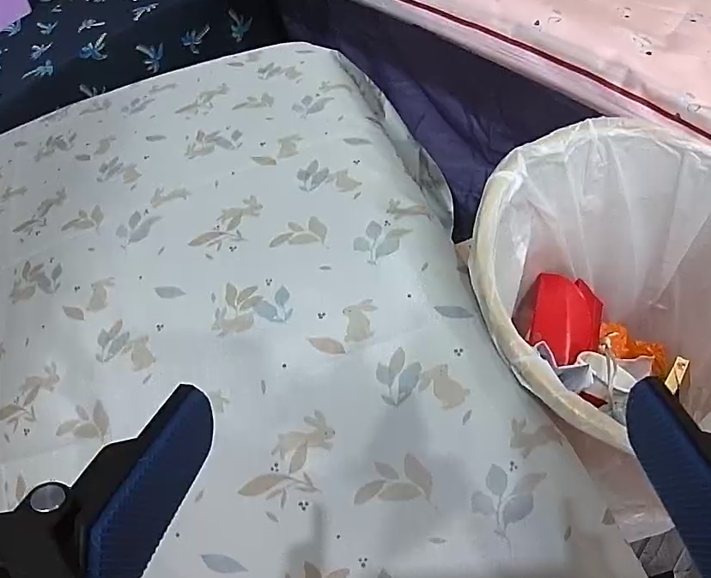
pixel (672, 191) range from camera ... 346 mm
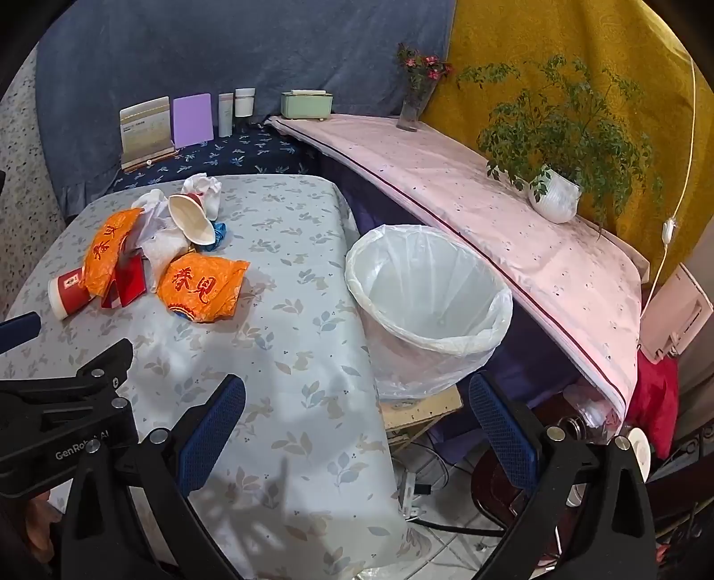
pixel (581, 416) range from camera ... 311 mm
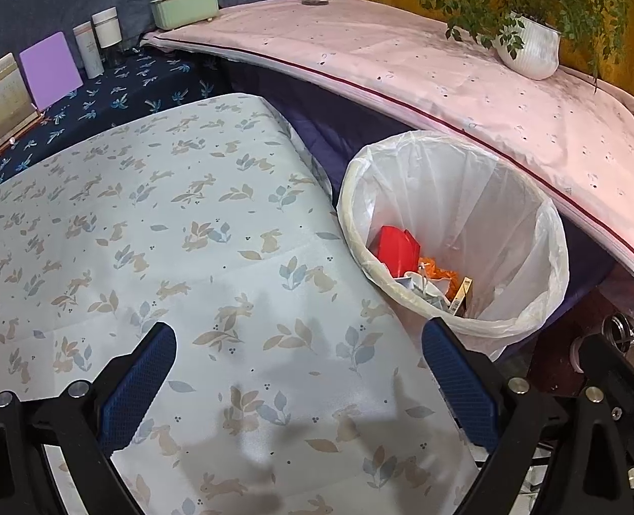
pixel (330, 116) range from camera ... 647 mm
